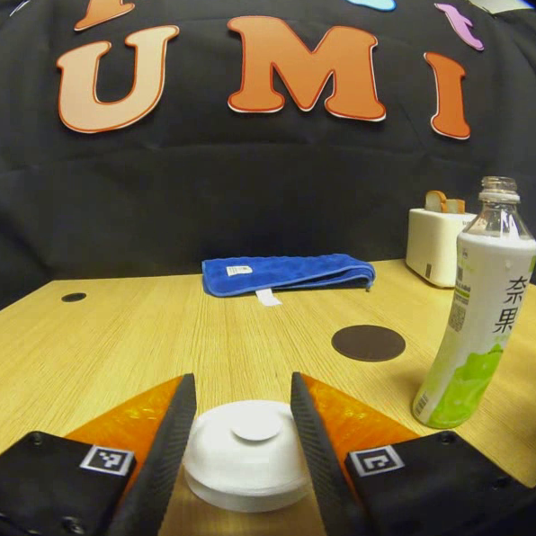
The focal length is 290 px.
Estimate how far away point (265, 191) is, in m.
0.612
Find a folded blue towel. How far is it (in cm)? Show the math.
Pixel: (288, 273)
Edges: (202, 283), (375, 277)
Span in pixels = √((375 − 202)² + (283 − 277)²) = 173 px
Physical span ≈ 34.9 cm
Distance from the camera = focal length × physical span / span in pixels = 290 × 34.9 / 173 = 58.5 cm
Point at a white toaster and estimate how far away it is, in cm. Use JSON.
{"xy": [433, 245], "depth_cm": 46.9}
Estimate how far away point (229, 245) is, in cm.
66.1
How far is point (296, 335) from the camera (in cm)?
37.5
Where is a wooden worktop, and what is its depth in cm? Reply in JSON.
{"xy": [96, 343], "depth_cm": 35.5}
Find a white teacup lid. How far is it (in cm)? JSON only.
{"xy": [246, 455], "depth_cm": 10.9}
